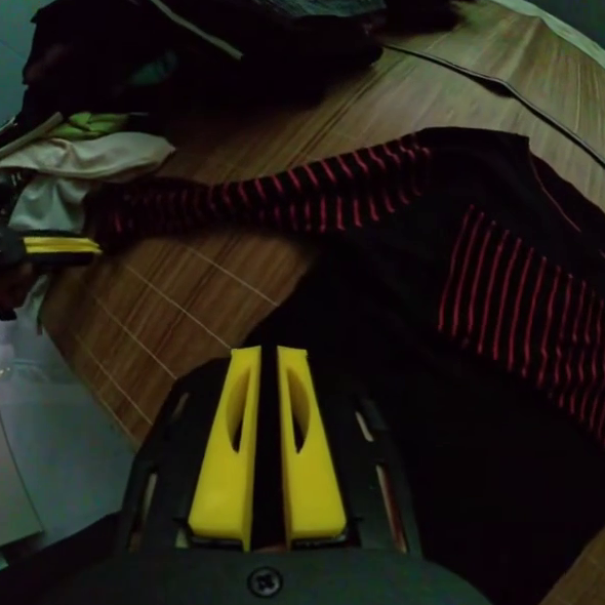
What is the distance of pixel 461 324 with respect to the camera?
0.31 m

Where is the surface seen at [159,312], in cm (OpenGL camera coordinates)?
(-20.9, -0.8, -38.8)

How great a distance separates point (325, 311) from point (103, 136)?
53.7 centimetres

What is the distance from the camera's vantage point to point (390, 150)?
0.38 metres

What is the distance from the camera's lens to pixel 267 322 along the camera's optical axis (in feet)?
1.14

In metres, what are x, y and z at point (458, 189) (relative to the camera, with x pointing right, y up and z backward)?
(0.207, 0.157, -0.345)

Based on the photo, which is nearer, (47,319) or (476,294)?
(476,294)

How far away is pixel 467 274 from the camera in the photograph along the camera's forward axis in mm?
320

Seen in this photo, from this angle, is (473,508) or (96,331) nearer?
(473,508)

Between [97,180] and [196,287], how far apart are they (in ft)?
1.07

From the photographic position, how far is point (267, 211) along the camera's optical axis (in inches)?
14.85

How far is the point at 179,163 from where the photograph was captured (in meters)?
0.47

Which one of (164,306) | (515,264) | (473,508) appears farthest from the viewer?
(164,306)

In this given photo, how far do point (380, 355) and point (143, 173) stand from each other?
51.6 centimetres

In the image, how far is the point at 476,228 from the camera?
1.086 feet

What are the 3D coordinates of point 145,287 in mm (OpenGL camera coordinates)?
(-242, 32, -405)

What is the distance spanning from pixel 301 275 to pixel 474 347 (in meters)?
0.22

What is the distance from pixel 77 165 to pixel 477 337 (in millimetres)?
685

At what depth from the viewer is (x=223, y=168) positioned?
1.444 ft

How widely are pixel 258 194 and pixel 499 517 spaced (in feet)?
1.71

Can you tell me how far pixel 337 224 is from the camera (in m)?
0.36

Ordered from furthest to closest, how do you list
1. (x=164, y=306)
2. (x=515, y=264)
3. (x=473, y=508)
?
(x=164, y=306)
(x=515, y=264)
(x=473, y=508)

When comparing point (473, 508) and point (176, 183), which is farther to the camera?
point (176, 183)
